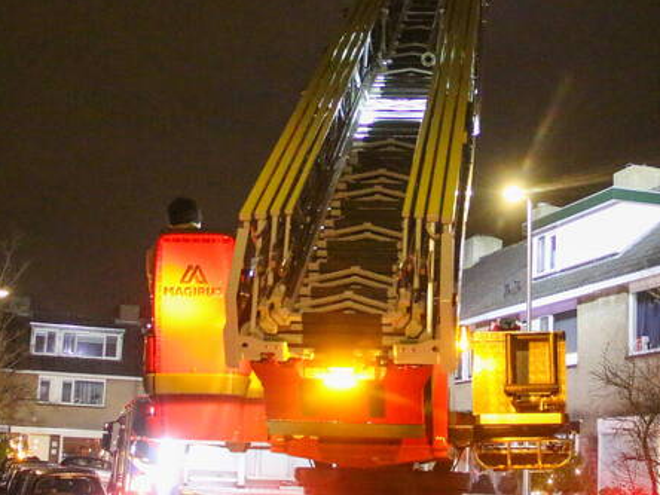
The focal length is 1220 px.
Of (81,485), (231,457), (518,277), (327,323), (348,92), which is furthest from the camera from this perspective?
(518,277)

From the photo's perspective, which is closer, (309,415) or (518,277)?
(309,415)

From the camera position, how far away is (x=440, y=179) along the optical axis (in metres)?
6.94

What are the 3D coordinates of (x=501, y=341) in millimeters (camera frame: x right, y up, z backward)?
(1091, -598, -7713)

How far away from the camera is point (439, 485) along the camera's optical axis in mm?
7334

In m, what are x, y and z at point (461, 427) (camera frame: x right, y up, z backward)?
(0.81, -1.10, -7.50)

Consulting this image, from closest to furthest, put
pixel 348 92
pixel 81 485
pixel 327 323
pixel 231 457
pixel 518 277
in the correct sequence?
pixel 327 323 → pixel 348 92 → pixel 231 457 → pixel 81 485 → pixel 518 277

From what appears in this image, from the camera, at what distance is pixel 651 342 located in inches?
936

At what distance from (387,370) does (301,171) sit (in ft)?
4.19

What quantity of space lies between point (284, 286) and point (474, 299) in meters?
28.3

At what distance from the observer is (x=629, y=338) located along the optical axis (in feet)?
80.2

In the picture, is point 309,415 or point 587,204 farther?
point 587,204

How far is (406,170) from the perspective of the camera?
7.85 meters

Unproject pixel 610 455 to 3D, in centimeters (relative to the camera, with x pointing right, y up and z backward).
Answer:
(578, -431, -2488)

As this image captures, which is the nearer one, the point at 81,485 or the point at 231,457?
the point at 231,457

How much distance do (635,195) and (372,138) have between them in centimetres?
1935

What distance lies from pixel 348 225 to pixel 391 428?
1.25 meters

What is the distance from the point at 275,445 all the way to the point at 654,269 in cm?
1727

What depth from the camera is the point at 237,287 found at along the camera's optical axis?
6.66 meters

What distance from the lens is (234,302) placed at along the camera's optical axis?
21.8 feet

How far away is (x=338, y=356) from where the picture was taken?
6624 mm

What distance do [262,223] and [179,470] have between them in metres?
3.43

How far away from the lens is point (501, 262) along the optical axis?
36.2 meters
